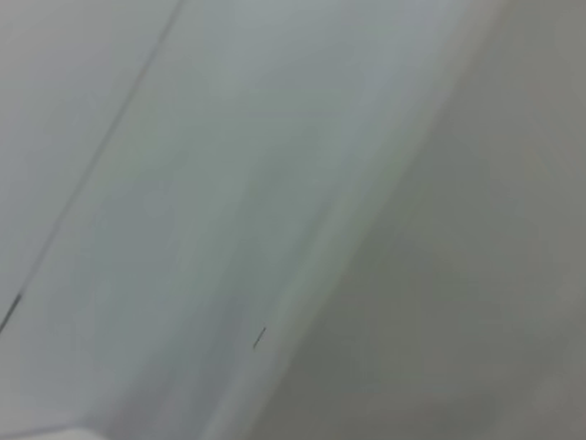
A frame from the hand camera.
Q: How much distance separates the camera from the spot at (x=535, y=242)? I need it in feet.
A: Roughly 5.5ft.
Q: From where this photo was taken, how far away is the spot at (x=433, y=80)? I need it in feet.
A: 5.1ft, roughly.
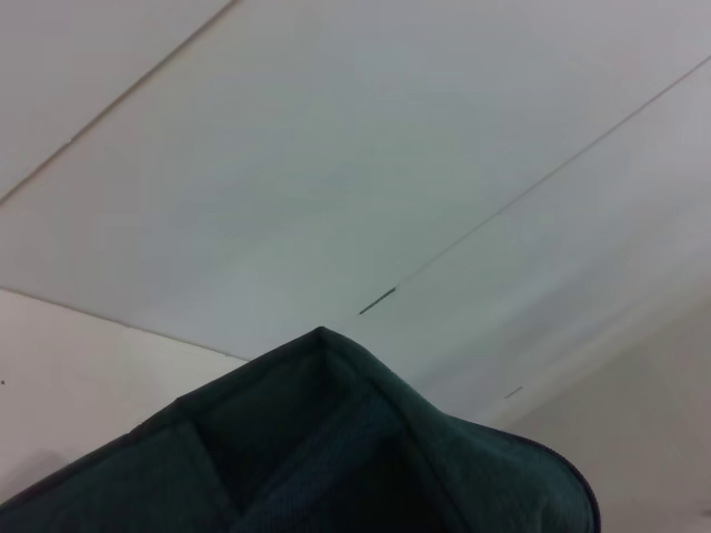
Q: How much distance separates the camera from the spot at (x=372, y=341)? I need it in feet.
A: Roughly 2.5ft.
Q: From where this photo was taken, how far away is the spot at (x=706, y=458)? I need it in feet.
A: 4.9ft, roughly.
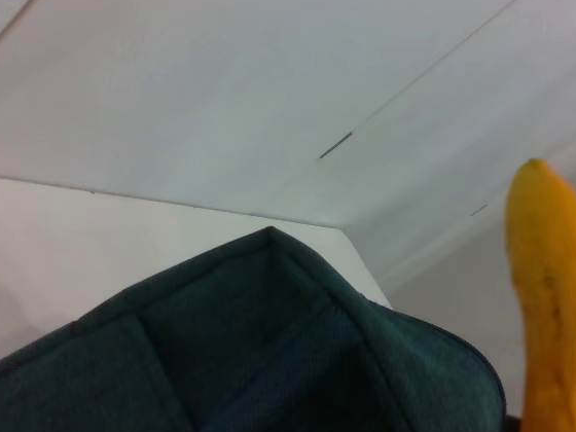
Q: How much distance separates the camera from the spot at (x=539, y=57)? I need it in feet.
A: Roughly 2.4ft.
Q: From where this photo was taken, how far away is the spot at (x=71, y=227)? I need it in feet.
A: 1.5ft, roughly.
